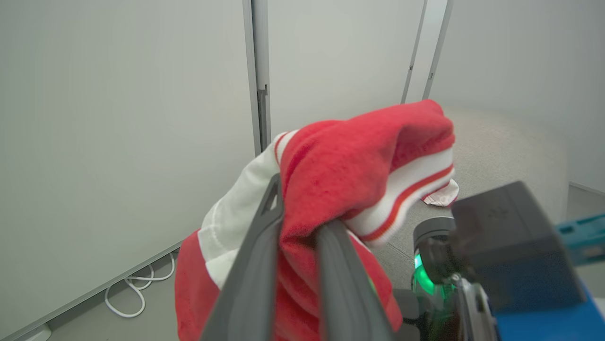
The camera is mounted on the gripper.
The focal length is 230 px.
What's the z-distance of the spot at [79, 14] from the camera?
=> 0.377 m
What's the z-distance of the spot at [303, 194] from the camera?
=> 0.079 m
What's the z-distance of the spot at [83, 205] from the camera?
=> 0.489 m
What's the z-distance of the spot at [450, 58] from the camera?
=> 1.179 m
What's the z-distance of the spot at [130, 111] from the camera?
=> 0.490 m
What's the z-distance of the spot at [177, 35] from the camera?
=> 0.500 m
